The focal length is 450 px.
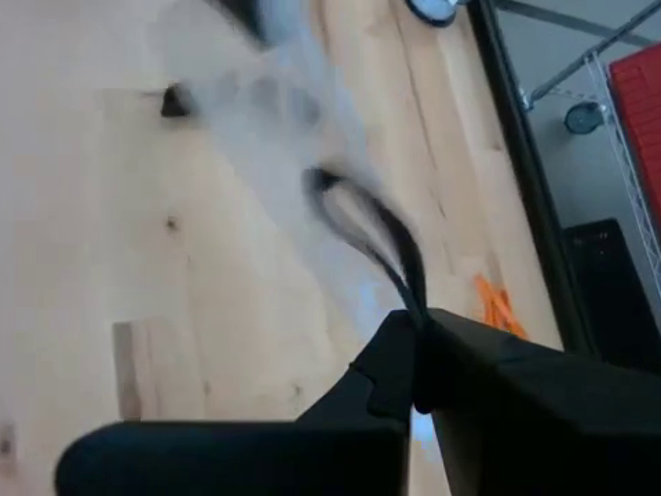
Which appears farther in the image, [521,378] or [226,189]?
[226,189]

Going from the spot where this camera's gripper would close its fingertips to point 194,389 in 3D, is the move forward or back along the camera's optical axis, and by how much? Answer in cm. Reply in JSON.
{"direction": "forward", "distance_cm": 16.6}

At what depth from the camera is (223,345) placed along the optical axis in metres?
0.29

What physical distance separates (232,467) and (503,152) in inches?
17.90

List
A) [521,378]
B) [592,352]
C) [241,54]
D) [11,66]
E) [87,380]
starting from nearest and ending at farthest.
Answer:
[521,378] → [87,380] → [11,66] → [241,54] → [592,352]

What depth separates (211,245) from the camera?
302mm

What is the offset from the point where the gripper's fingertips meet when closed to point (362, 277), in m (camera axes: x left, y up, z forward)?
(-0.005, -0.003, 0.229)

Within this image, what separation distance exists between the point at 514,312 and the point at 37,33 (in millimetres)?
406

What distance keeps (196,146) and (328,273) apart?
12.7 cm

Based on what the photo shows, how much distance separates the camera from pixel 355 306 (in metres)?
0.33

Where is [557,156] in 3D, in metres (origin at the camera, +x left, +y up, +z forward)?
(-0.812, 0.329, 1.536)

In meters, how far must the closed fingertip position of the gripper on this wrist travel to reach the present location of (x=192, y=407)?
0.21

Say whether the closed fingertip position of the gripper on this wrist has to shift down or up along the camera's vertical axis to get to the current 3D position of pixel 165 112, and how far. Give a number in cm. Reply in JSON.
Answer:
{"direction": "up", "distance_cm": 11.2}

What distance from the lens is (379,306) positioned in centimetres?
33.5

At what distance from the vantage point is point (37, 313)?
0.26 m

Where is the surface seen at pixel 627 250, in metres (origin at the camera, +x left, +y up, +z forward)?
(-0.491, -0.003, 0.697)

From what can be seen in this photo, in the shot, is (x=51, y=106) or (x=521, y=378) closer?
(x=521, y=378)

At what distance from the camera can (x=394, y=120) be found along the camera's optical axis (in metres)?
0.39

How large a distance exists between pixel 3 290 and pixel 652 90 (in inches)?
53.52

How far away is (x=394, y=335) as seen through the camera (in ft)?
0.28

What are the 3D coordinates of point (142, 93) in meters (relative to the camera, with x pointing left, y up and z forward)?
(0.127, 0.105, 0.313)

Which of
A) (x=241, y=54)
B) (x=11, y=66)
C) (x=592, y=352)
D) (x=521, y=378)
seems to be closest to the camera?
(x=521, y=378)

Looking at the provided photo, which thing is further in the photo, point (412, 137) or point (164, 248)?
point (412, 137)

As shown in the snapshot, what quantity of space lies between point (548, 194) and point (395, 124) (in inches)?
6.51

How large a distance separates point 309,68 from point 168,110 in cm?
12.2

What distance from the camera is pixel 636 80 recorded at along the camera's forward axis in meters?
1.09

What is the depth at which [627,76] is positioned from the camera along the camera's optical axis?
3.642 feet
